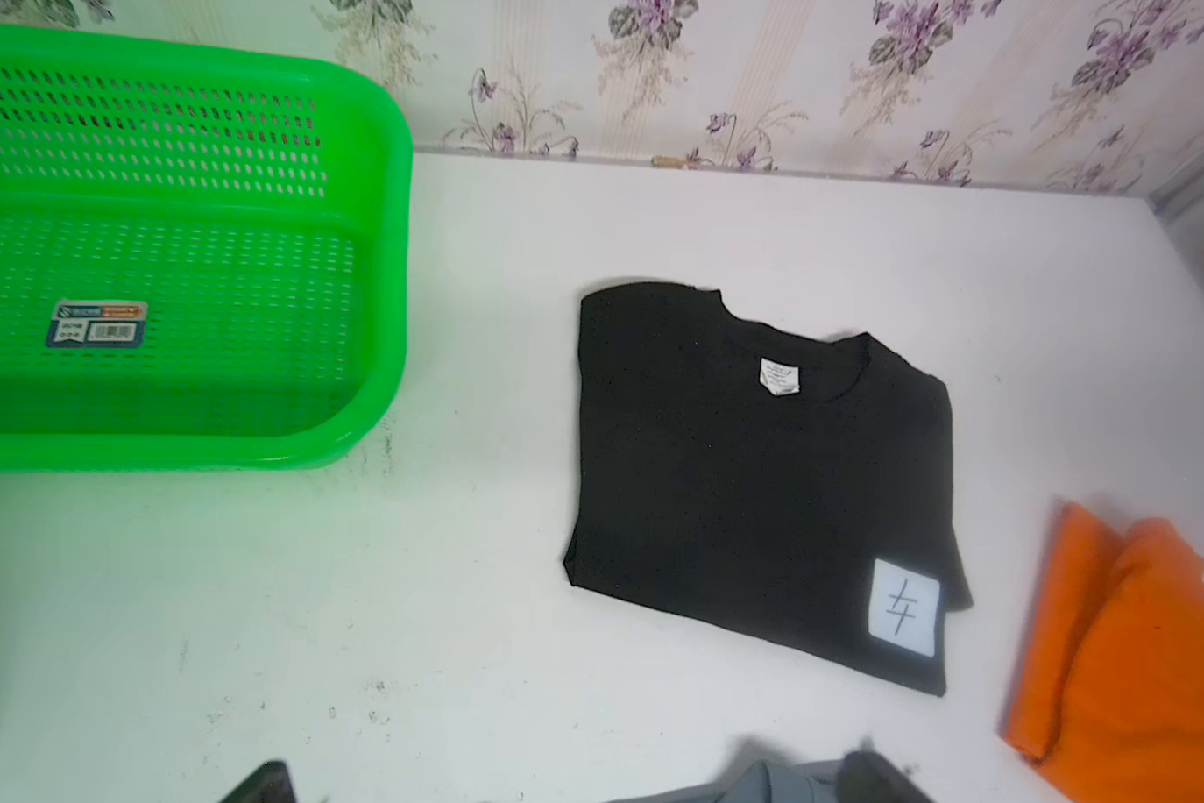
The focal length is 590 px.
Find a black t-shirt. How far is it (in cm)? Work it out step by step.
Position in the image: (764, 520)
Endpoints: (580, 419), (952, 529)
Apparent size = √((952 - 580)² + (529 - 419)²) = 388 px
Real size ≈ 27.9 cm
Distance = focal length · real size / apparent size = 590 · 27.9 / 388 = 42.4 cm
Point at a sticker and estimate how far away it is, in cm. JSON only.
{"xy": [92, 323], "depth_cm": 38.6}
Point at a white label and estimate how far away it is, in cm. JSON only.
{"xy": [904, 597], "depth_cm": 40.6}
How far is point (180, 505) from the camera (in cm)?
35.5
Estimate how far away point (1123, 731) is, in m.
0.383
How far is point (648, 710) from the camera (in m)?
0.357
